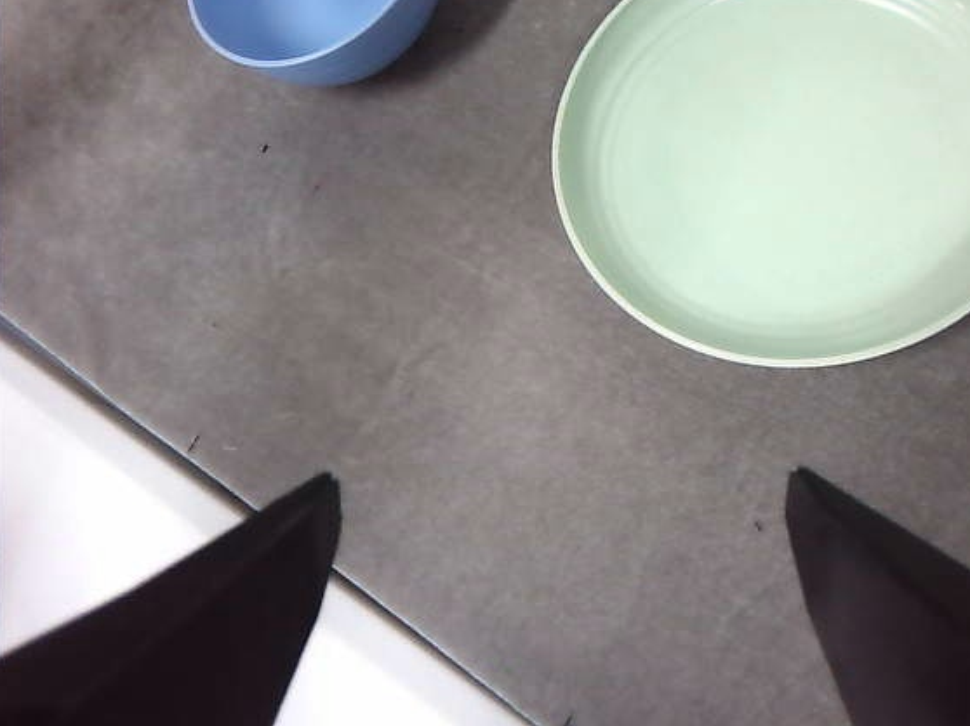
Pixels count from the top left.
[request] Sliding the plate near (810, 138) straight sideways out of the frame, which way is the shorter trip, right or left?
[reply] Right.
[request] Placing a thin print of this photo face down on a lightbox and looking down through the paper, which side would the plate near (810, 138) appear on: left or right?
[reply] Left.
